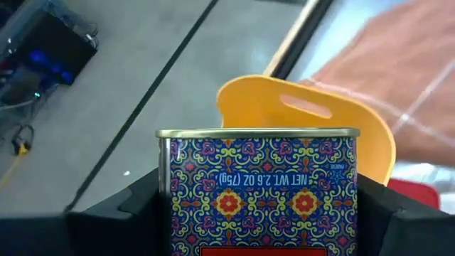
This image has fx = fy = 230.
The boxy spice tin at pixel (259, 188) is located 42 mm from the end effector's fingertips.
